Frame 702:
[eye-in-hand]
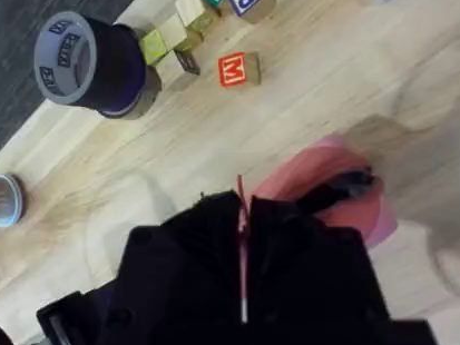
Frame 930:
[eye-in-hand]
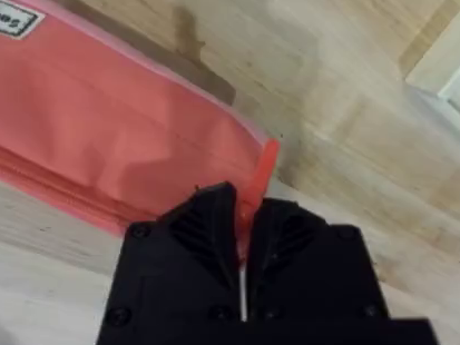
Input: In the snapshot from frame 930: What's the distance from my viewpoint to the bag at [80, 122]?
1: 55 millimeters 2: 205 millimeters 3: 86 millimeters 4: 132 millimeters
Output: 2: 205 millimeters
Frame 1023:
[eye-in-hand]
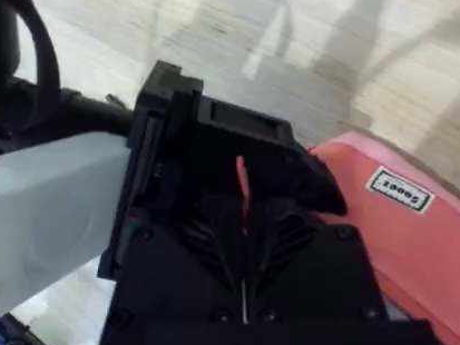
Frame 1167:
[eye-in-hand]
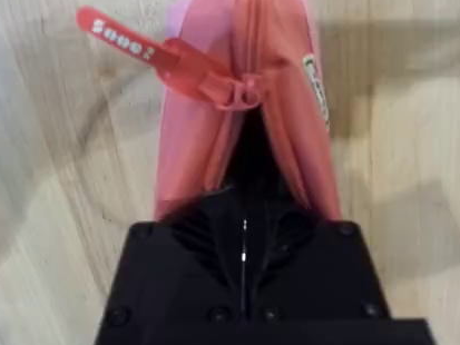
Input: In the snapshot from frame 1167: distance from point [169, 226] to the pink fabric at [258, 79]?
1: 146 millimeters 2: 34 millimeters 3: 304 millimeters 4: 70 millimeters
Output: 4: 70 millimeters
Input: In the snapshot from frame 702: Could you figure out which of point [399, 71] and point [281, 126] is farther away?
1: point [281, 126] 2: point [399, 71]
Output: 1: point [281, 126]
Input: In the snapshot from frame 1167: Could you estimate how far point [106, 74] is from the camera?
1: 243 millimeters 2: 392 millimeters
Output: 1: 243 millimeters
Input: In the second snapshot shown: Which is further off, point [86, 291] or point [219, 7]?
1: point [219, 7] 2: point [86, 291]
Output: 2: point [86, 291]
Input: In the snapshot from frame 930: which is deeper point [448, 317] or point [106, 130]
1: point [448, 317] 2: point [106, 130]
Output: 1: point [448, 317]
